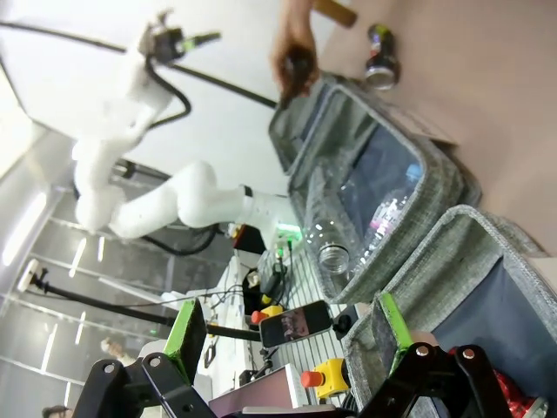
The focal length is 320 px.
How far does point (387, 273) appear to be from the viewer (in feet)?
1.16

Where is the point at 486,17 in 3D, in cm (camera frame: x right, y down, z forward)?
(30.0, -28.6, 32.3)

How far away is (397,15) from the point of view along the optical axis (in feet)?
1.77

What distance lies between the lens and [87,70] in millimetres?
1224

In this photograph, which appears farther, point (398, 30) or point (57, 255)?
point (57, 255)

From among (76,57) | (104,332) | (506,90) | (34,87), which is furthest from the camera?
(104,332)

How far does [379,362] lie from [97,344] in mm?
2951

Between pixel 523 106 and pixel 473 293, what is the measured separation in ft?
0.72

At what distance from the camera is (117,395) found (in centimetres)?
8.1

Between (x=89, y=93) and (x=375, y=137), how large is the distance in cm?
148.7

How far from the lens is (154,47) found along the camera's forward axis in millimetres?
708

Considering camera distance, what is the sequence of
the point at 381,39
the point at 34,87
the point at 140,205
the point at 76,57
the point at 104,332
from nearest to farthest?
the point at 381,39 → the point at 140,205 → the point at 76,57 → the point at 34,87 → the point at 104,332

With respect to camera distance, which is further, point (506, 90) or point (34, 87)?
point (34, 87)

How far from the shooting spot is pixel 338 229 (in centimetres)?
43.7

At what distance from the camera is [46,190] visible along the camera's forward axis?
9.337 feet

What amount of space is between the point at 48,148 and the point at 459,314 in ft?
13.39

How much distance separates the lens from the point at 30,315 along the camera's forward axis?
2.19 m

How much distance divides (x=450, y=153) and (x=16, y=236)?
348.1 centimetres

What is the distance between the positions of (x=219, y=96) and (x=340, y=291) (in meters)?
1.19

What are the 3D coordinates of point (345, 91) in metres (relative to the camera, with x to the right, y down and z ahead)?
(0.103, -0.194, 0.465)

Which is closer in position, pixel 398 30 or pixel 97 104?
pixel 398 30

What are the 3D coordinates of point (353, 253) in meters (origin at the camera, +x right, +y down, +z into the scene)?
(0.096, 0.049, 0.398)

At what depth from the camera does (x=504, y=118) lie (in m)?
0.29
